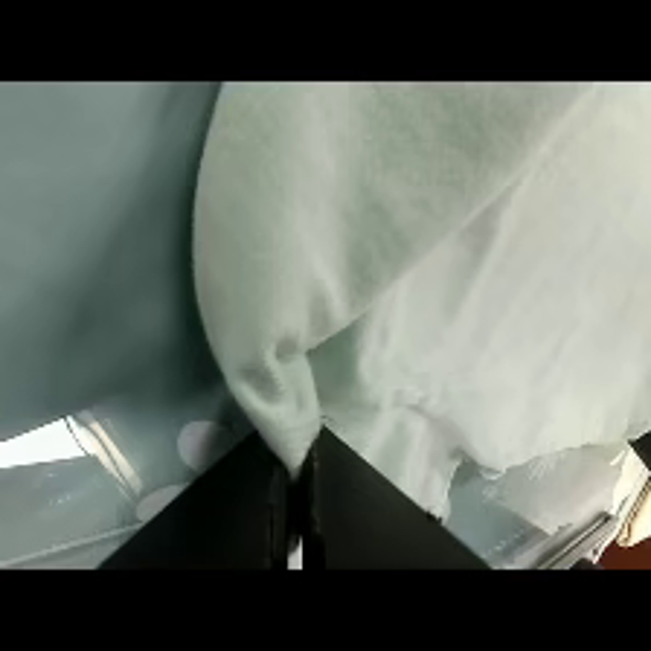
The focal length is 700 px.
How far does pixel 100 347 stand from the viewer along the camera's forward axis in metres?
0.142

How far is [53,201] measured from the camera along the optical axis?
12.1 cm

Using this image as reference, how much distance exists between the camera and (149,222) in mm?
137

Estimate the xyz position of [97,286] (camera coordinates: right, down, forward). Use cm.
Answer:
(-4.0, -1.0, 13.5)

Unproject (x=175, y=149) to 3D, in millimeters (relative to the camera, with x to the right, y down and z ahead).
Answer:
(-24, -36, 133)

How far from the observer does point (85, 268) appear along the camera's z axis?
13.1 centimetres

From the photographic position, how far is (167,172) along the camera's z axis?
134 mm

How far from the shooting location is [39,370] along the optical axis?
134 mm

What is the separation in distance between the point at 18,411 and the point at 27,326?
0.061 feet

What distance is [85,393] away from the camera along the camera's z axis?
0.145 m

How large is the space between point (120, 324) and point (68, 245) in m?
0.022

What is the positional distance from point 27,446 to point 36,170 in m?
0.057

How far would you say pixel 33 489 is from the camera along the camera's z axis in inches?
5.79

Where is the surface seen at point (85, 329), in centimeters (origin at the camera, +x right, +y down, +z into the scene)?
(-4.3, -0.1, 13.7)

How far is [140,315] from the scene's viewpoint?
14.6 centimetres
